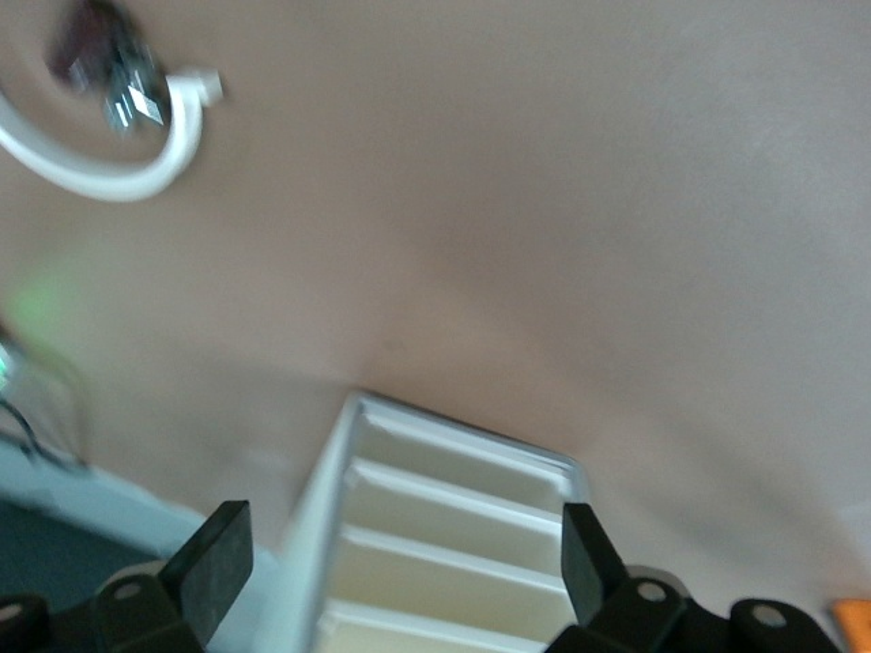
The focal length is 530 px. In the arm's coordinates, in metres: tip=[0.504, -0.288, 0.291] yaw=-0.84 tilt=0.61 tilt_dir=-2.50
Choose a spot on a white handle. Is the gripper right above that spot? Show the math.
White handle: pixel (195, 89)
Where the gripper would land: (447, 160)
Error right in the picture ≈ -0.169 m
Error up in the picture ≈ 0.056 m
Picture right, in the arm's axes = (cos(yaw), sin(yaw)) = (cos(-0.84), sin(-0.84)) = (0.667, -0.745)
Picture up, in the arm's axes = (-sin(yaw), cos(yaw)) = (0.745, 0.667)
Move = error right × picture right + error up × picture up = -0.169 × (0.667, -0.745) + 0.056 × (0.745, 0.667) = (-0.071, 0.163) m
Goal = tip + move = (0.504, -0.288) + (-0.071, 0.163) = (0.433, -0.125) m
Length of the move = √((-0.071)² + 0.163²) = 0.178 m
Lined up (within 0.02 m)? 0.178 ≥ 0.02, so no
